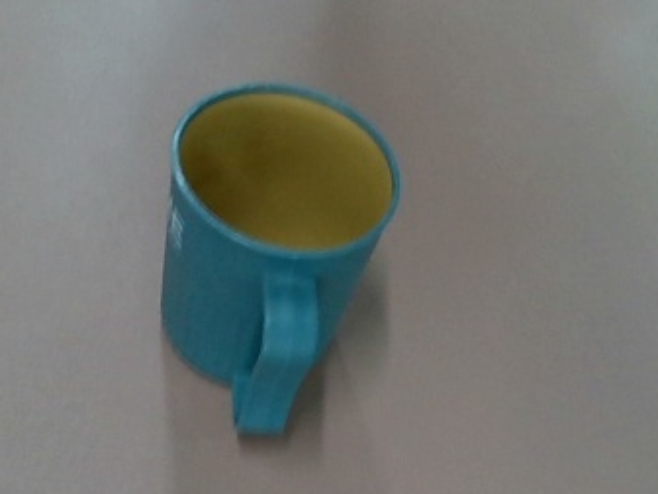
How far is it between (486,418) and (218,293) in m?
0.138

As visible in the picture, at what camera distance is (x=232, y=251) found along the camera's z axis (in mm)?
244

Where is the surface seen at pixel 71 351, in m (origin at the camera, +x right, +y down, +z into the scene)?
(-0.104, 0.042, 0.300)

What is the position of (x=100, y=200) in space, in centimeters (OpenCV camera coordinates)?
(-10.7, -2.1, 35.3)

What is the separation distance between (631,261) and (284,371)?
0.805ft

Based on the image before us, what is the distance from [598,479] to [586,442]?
1.7 centimetres

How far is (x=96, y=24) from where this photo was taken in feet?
1.424

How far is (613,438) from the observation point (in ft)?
1.106

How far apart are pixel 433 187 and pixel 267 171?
0.138 meters

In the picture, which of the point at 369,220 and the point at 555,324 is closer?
the point at 369,220

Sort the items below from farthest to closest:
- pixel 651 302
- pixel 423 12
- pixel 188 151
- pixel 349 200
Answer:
pixel 423 12 > pixel 651 302 > pixel 349 200 > pixel 188 151

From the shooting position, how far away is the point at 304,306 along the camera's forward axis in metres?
0.244

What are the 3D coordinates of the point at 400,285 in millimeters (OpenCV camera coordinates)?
(34, 19, 364)

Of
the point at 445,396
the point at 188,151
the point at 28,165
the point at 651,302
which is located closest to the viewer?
the point at 188,151

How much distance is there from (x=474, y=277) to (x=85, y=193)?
0.192 metres

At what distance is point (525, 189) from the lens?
43.1cm

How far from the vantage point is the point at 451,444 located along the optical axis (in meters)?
0.315

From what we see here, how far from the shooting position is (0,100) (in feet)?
1.240

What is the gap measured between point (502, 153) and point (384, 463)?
0.216 meters

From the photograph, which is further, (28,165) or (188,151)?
(28,165)

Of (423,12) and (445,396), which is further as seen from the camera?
(423,12)

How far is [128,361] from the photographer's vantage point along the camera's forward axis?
0.303m

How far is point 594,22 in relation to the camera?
56.7 cm
